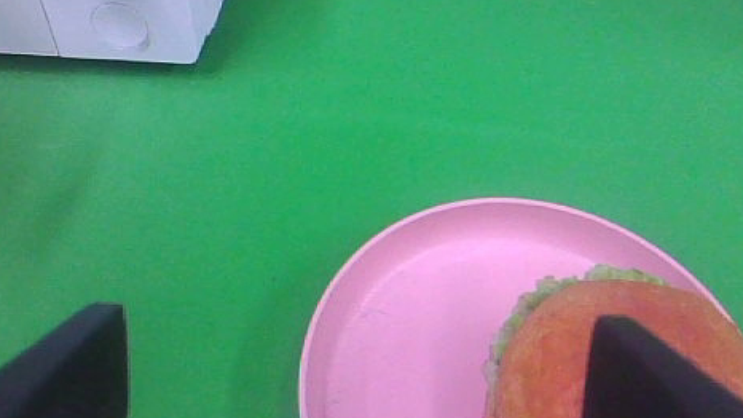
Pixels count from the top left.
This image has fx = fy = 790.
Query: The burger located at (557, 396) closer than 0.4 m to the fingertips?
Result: yep
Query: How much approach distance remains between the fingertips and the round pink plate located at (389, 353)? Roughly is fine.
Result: about 21 cm
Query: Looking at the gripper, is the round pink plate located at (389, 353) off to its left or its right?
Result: right
